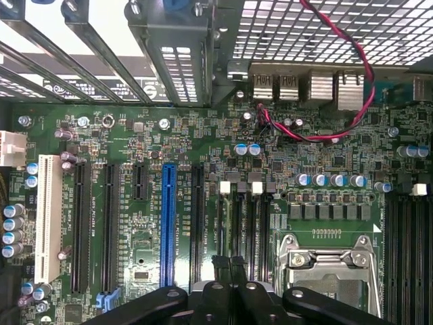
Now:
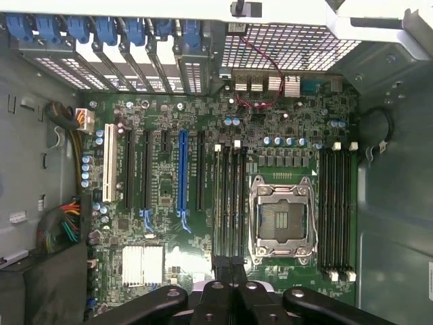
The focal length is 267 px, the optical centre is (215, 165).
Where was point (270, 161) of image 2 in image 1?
[310, 212]
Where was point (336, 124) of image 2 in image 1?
[414, 153]
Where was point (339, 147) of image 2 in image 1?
[423, 192]
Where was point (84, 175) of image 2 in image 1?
[6, 238]
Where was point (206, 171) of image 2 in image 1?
[206, 228]
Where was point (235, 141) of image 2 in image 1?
[254, 183]
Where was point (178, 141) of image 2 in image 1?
[161, 180]
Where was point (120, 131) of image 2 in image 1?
[66, 165]
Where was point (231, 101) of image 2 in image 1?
[247, 115]
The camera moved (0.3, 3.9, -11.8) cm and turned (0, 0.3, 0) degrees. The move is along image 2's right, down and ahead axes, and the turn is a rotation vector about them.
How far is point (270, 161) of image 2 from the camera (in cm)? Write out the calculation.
Match in image 1: (310, 212)
Lens distortion: small
Corrected for the turn = (310, 212) rotated by (0, -0.3, 0) degrees = (308, 212)
Shift in y = 212 - 161 = 51 px
Pixels from centre = 212 - 165 = 47 px
Depth = (focal length * move down - pixels from centre * move ahead) / shift = (267 * 3.9 - 47 * (-11.8)) / 51 = (1041.3 - (-554.6)) / 51 = 1595.9 / 51 = 31.3 cm
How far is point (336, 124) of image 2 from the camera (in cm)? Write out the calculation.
Match in image 1: (414, 153)
Lens distortion: small
Corrected for the turn = (414, 153) rotated by (0, -0.3, 0) degrees = (412, 153)
Shift in x = 412 - 336 = 76 px
Pixels from centre = 412 - 215 = 197 px
Depth = (focal length * move right - pixels from centre * move ahead) / shift = (267 * 0.3 - 197 * (-11.8)) / 76 = (80.1 - (-2324.6)) / 76 = 2404.7 / 76 = 31.6 cm
